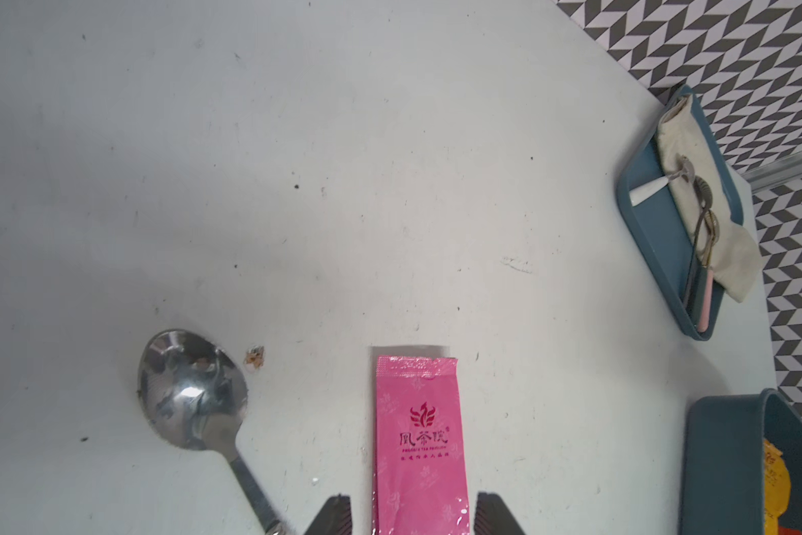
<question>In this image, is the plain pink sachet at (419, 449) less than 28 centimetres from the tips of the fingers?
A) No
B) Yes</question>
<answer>B) Yes</answer>
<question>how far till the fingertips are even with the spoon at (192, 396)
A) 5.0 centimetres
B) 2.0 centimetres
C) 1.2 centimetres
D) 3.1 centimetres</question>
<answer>A) 5.0 centimetres</answer>
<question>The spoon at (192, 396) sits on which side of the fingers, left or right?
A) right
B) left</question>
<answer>B) left</answer>
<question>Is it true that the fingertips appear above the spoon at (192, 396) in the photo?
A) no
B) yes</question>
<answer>A) no</answer>
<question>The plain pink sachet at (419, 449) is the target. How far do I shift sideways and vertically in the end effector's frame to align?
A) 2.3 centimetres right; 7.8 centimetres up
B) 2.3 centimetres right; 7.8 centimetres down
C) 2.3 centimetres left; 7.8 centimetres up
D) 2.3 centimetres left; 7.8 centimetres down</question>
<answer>B) 2.3 centimetres right; 7.8 centimetres down</answer>
